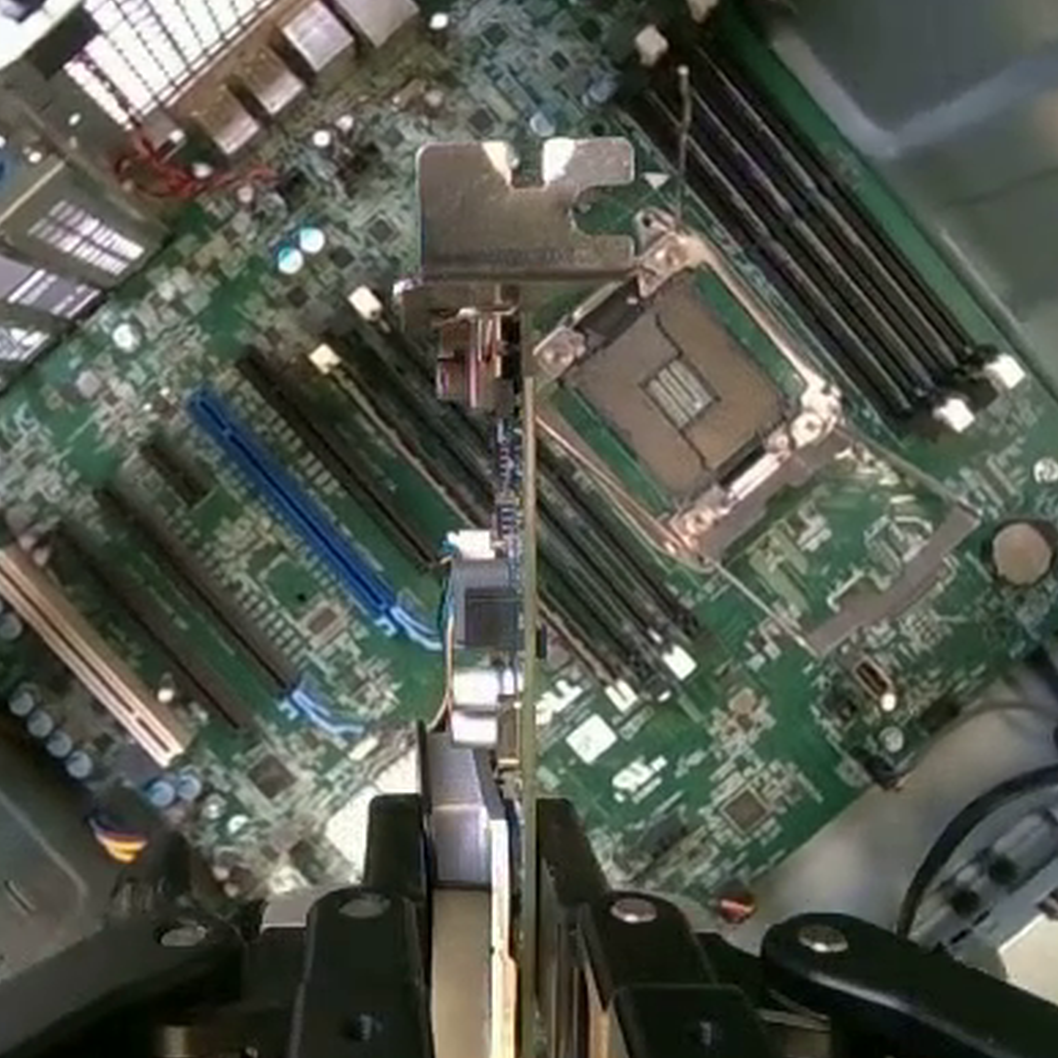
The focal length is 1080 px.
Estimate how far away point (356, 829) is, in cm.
35.3
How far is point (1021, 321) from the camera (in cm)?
32.9
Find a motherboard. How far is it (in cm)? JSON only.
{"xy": [821, 507], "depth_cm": 34.5}
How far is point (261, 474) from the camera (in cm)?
33.7
